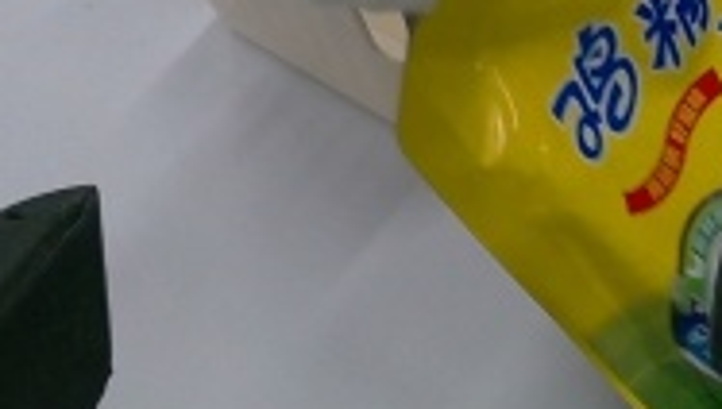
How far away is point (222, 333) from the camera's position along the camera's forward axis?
280mm

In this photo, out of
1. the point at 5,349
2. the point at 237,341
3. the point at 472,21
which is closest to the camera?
the point at 5,349

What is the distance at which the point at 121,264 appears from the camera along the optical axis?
304 millimetres

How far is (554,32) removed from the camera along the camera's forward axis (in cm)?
15.6

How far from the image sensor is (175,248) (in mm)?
301

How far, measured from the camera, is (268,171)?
31.0 cm

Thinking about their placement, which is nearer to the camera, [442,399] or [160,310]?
[442,399]

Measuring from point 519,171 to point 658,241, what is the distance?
0.115ft

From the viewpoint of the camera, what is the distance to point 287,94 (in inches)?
12.84

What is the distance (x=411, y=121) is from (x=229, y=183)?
0.547ft

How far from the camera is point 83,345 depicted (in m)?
0.087

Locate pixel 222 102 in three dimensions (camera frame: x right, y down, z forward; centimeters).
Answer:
(-5.6, -4.1, 33.3)

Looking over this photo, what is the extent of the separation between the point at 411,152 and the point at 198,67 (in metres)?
0.209

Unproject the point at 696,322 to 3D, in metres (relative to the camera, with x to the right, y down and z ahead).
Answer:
(0.069, 0.024, 0.175)

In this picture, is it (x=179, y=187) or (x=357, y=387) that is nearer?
(x=357, y=387)

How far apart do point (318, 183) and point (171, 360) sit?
8.0 centimetres

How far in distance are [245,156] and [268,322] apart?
7.0 cm

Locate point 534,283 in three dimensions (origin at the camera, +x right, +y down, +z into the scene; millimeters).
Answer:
(34, 15, 167)

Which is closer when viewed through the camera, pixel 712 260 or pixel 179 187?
pixel 712 260

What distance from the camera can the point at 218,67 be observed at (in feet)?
1.125

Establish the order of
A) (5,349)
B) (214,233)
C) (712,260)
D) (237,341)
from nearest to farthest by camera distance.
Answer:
(5,349) → (712,260) → (237,341) → (214,233)

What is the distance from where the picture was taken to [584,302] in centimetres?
16.9
